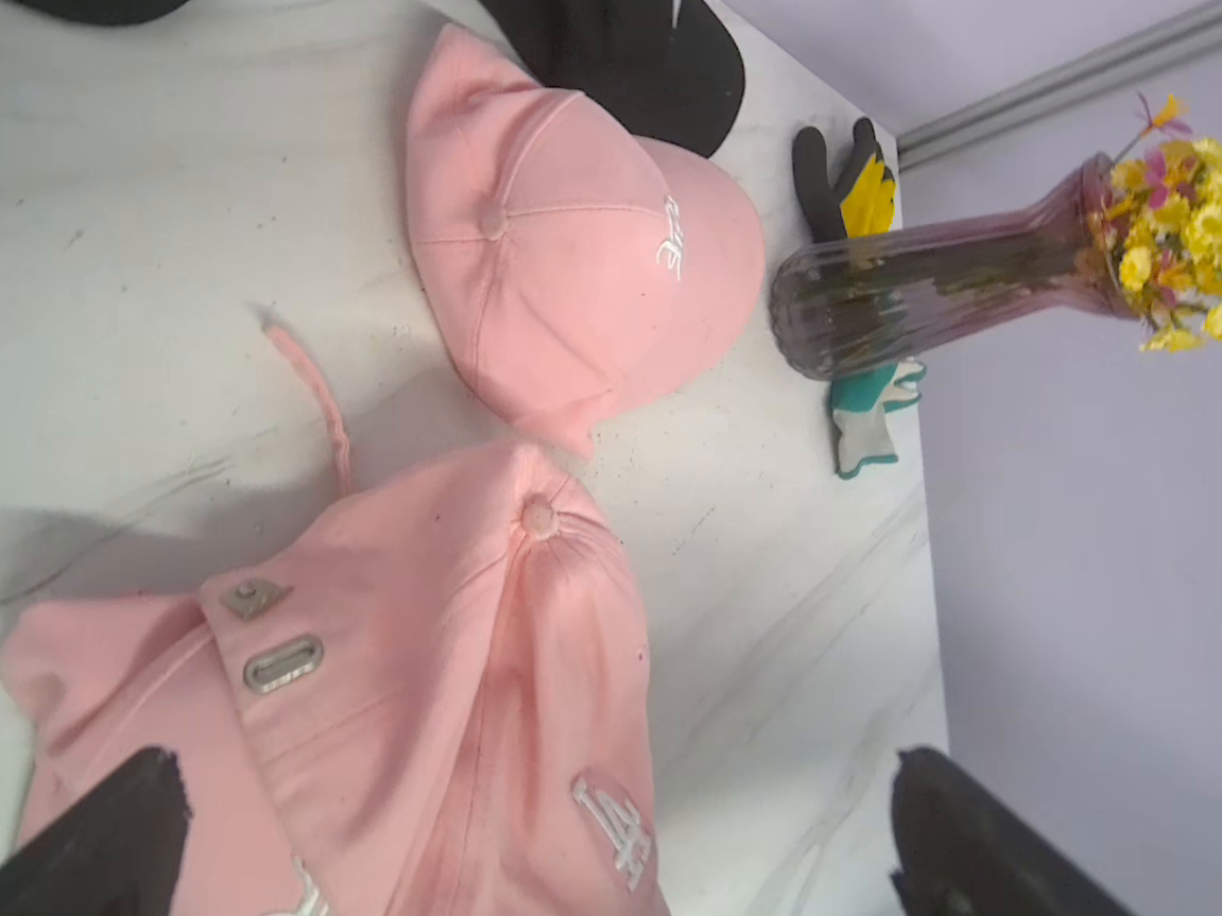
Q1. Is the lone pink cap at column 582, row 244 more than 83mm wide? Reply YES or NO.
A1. YES.

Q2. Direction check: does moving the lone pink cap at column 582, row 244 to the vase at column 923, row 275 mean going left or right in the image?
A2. Right.

